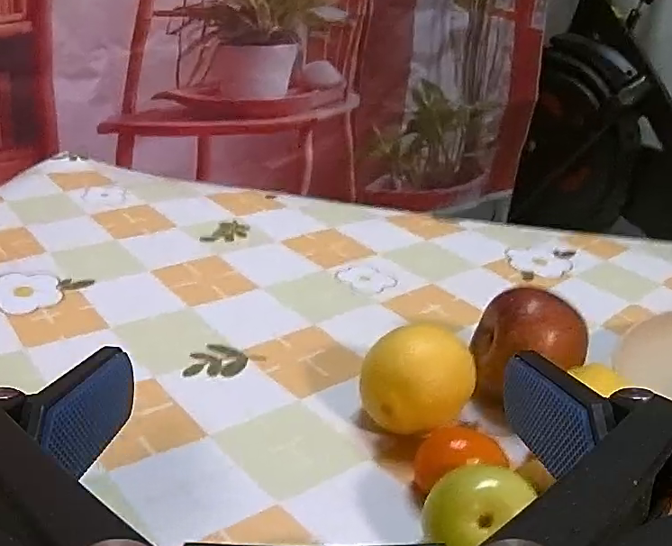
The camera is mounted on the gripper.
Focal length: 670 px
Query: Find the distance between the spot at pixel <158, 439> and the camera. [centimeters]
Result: 27.9
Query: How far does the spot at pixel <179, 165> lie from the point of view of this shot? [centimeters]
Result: 86.2
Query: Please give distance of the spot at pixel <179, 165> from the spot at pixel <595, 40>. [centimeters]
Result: 88.7
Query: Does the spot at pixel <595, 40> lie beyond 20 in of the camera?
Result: Yes
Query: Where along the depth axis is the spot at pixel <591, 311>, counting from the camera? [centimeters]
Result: 42.2
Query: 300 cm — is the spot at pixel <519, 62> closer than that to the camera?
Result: Yes
